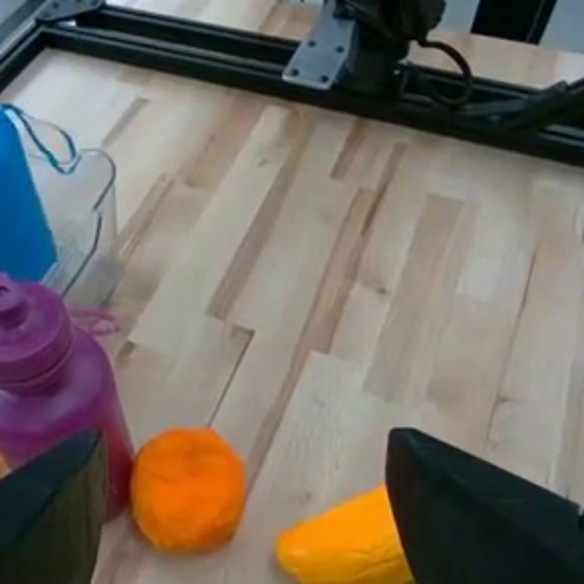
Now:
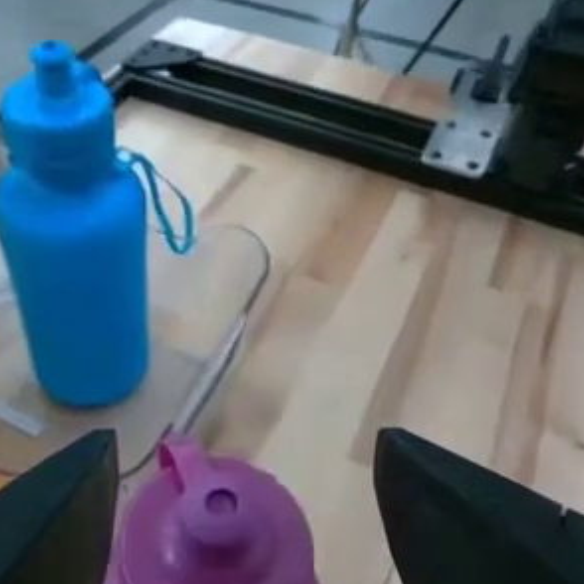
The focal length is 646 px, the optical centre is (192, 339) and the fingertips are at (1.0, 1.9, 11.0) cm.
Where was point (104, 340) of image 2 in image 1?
[9, 244]
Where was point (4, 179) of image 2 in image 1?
out of view
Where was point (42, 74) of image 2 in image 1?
out of view
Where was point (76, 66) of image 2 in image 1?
out of view
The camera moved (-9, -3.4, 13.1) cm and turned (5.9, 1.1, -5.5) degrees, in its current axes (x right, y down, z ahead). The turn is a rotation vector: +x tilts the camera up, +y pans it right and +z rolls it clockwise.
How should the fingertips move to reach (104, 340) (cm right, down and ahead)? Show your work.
Same point in image 1: (9, 244)
Lens distortion: small
Corrected for the turn = (9, 244) rotated by (-5.9, -1.1, 5.5) degrees = (4, 293)
Parallax in x = 4 - 104 = -100 px
Pixels from centre = 4 - 192 = -188 px
Depth = (focal length · move right - pixels from centre · move ahead) / parallax = (646 · (-9) - (-188) · 13.1) / (-100) = (-5814 - (-2462.8)) / (-100) = -3351.2 / (-100) = 33.5 cm
Right of the camera = (x - centre x) · depth / focal length = (104 - 192) · 33.5 / 646 = -4.6 cm
Down from the camera = (y - centre y) · depth / focal length = (340 - 339) · 33.5 / 646 = 0.1 cm
Offset = (right, down, depth) - fingertips = (-4.6, 0.1, 33.5) - (1.0, 1.9, 11.0) = (-5.6, -1.8, 22.5) cm
Is that point where the fingertips would close? no
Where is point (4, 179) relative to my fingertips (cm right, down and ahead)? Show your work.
Same point in image 1: out of view, so can't triangulate
Estimated depth ≈ 29.2 cm
Right of the camera = (x - centre x) · depth / focal length = (4 - 192) · 29.2 / 646 = -8.5 cm
Down from the camera = (y - centre y) · depth / focal length = (179 - 339) · 29.2 / 646 = -7.2 cm
Offset = (right, down, depth) - fingertips = (-8.5, -7.2, 29.2) - (1.0, 1.9, 11.0) = (-9.5, -9.1, 18.2) cm
Is that point where the fingertips would close? no
